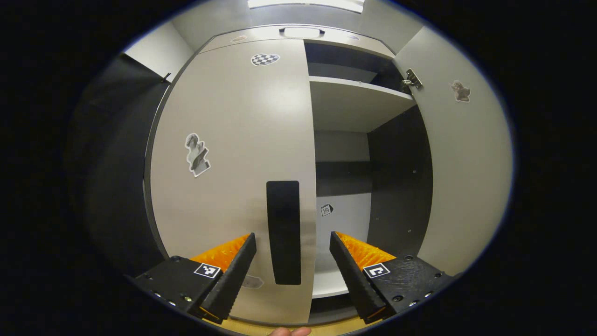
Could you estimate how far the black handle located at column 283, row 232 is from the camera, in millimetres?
116mm or so.
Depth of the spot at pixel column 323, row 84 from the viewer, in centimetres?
19cm, roughly.
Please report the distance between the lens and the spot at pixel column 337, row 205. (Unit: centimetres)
I'd say 45cm.
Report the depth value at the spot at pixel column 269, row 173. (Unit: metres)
Close to 0.15m.
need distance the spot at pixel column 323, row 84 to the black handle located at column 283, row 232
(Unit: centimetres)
My estimate is 23cm.
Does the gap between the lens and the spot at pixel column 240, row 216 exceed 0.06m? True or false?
true
